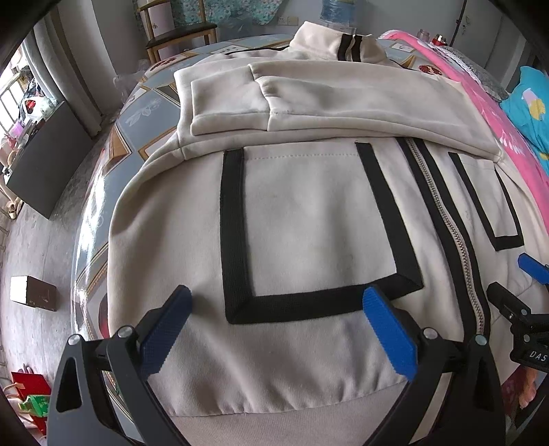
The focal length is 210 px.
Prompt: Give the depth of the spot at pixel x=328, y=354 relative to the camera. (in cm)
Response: 9.1 centimeters.

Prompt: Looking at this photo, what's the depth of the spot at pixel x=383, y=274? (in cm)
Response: 10.9 centimeters.

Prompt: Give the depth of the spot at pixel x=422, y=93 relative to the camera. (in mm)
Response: 195 millimeters.

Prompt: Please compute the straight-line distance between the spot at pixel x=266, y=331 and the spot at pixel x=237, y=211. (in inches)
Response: 2.9 inches.

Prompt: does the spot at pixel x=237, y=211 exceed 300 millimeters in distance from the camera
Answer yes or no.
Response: No.

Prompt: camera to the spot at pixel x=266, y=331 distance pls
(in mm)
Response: 98 millimeters.

